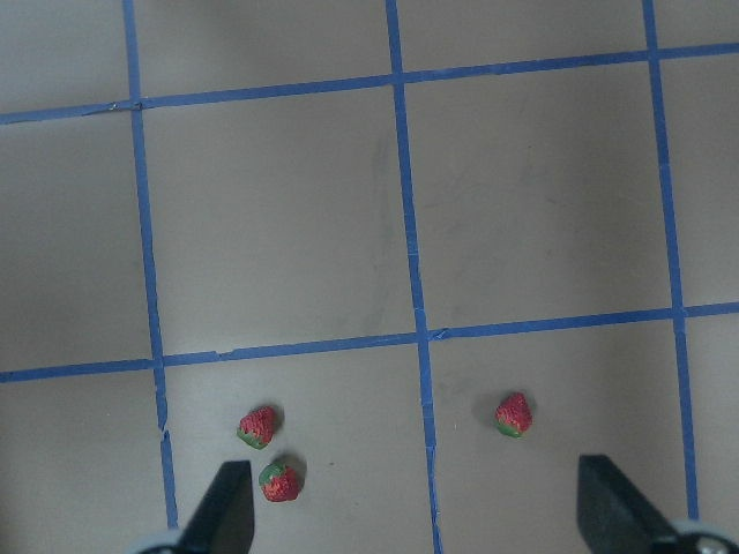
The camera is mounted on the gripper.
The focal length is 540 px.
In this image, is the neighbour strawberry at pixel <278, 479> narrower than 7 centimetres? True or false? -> True.
